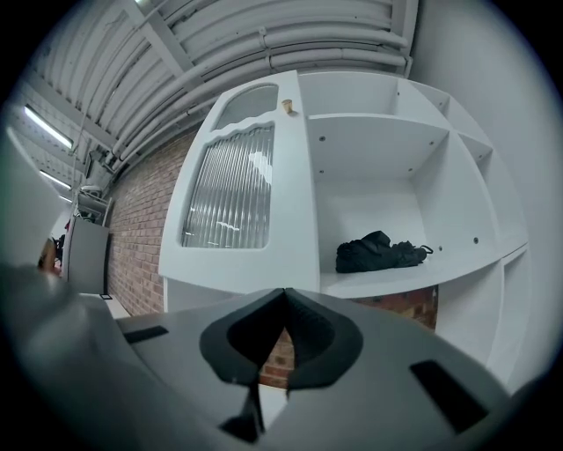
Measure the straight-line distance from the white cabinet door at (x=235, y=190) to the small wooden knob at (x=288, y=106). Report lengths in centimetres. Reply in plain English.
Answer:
The distance is about 19.7 centimetres.
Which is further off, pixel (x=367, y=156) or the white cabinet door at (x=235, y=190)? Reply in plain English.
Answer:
It's pixel (x=367, y=156).
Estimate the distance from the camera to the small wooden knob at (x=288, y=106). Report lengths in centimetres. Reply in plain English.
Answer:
Looks like 21.1 centimetres.
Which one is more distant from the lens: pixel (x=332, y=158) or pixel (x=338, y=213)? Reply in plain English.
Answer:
The farther one is pixel (x=338, y=213).
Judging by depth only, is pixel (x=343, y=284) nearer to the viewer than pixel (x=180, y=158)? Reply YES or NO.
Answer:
YES
